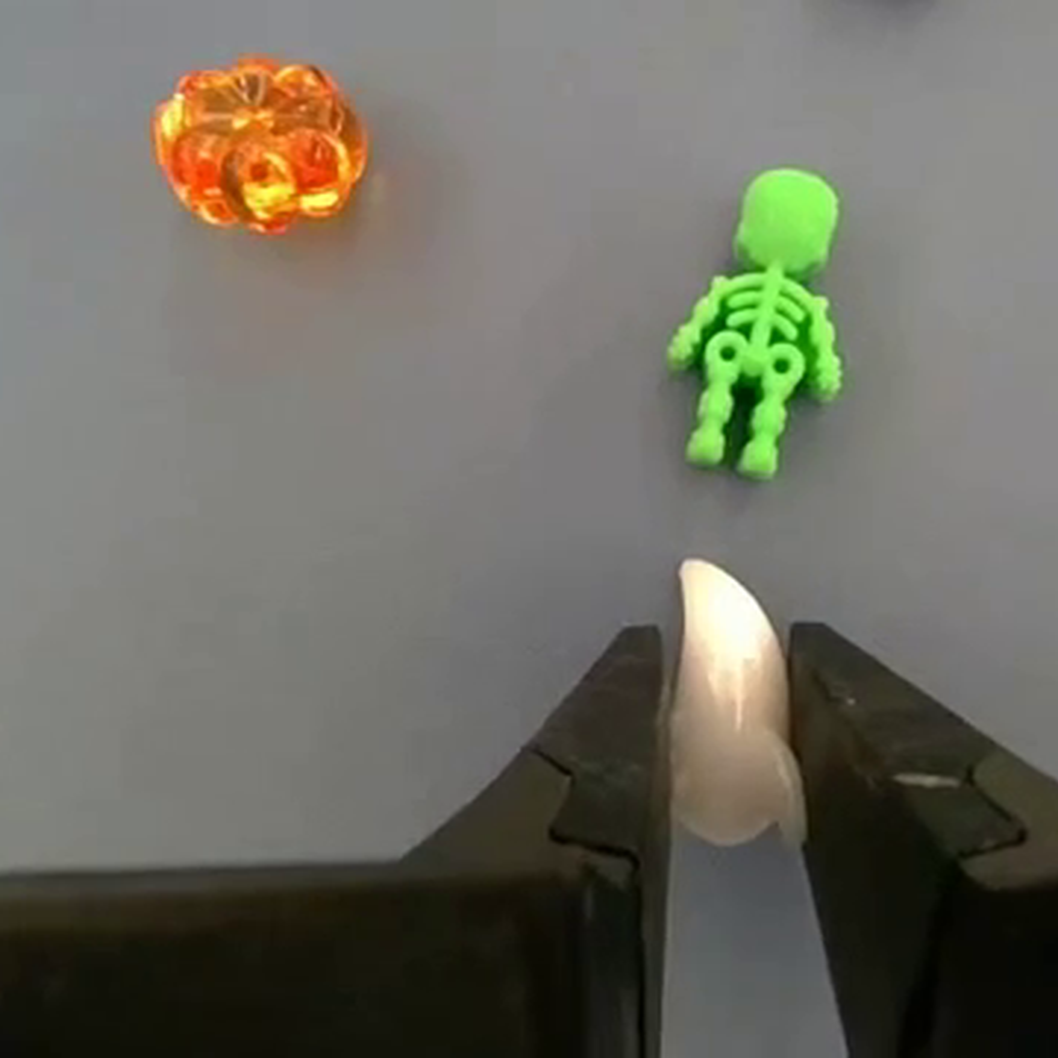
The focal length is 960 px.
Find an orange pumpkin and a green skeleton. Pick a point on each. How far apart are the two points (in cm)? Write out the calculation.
Orange pumpkin: pixel (263, 148), depth ≈ 10.9 cm
Green skeleton: pixel (762, 360), depth ≈ 10.8 cm
Difference across the image ≈ 6.2 cm
Depth difference = 10.9 - 10.8 = 0.1 cm
Straight-line distance = sqrt(difference across the image^2 + depth difference^2) = sqrt(6.2^2 + 0.1^2) = 6.2 cm
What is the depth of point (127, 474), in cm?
12.3
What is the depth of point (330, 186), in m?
0.113
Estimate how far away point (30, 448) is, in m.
0.124
